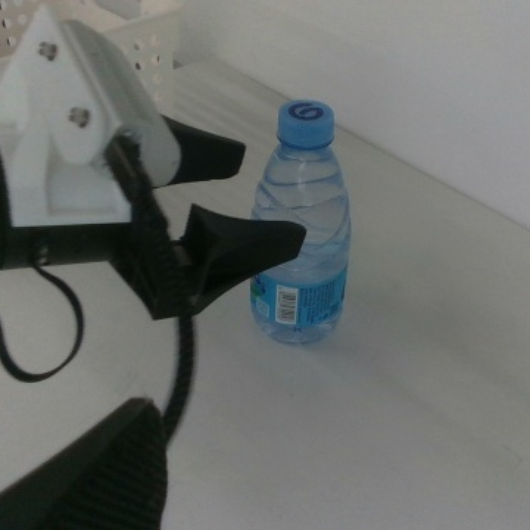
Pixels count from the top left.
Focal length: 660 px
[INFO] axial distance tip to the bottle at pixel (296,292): 287 millimeters.
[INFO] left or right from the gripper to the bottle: Left.
